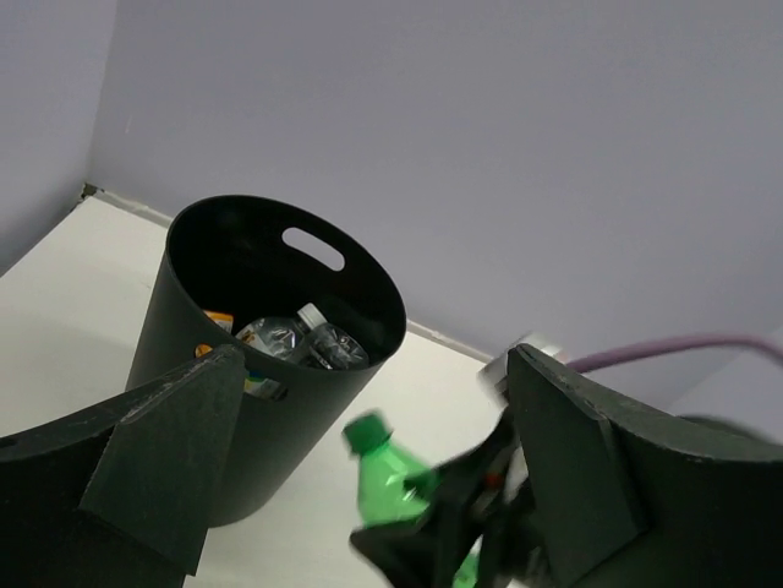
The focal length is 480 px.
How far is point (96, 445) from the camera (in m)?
0.08
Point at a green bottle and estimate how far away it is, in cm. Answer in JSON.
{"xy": [384, 501], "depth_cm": 31.6}
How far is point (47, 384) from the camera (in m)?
0.46
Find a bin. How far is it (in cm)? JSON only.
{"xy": [229, 262], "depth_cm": 44.2}
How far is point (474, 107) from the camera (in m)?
0.66
